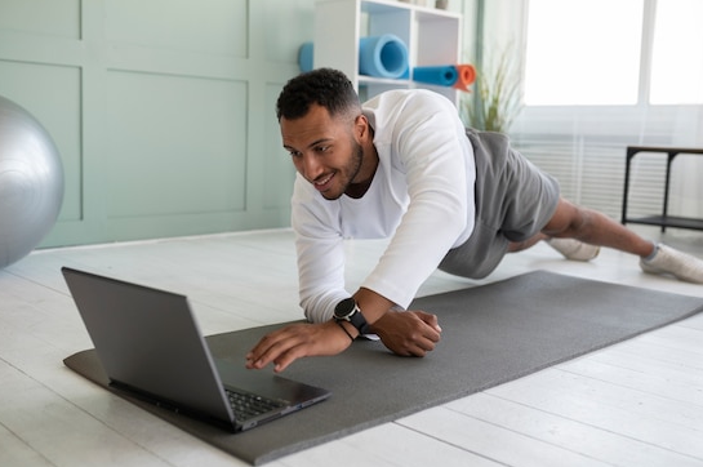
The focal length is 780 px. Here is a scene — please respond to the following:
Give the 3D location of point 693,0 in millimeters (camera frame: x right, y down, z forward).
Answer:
(1784, -1215, 4055)

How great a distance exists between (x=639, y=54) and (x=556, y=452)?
3.57 metres

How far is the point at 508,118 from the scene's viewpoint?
492 cm

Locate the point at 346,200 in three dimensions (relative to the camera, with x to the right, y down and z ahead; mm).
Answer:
(-13, -81, 1929)

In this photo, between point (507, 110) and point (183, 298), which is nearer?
point (183, 298)

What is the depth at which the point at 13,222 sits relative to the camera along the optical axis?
268cm

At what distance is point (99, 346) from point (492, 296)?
1.42 m

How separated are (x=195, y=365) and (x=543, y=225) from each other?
5.16 ft

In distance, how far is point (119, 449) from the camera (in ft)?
4.35

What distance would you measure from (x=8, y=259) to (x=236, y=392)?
1601mm

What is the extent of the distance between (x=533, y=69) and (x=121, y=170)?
2620 millimetres

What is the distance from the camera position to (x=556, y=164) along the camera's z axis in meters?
4.79

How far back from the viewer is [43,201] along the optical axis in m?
2.77

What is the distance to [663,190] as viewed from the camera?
4.31 meters

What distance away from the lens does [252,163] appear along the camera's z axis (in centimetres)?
411

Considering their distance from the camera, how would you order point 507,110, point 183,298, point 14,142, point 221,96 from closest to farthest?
1. point 183,298
2. point 14,142
3. point 221,96
4. point 507,110

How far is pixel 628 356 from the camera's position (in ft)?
6.43

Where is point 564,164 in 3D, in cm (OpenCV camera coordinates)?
(130, -42, 475)

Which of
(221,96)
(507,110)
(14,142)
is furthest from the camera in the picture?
(507,110)

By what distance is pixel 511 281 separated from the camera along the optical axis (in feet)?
9.29

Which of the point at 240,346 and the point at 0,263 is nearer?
the point at 240,346

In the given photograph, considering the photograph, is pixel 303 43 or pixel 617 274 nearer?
pixel 617 274

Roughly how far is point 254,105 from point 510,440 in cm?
297
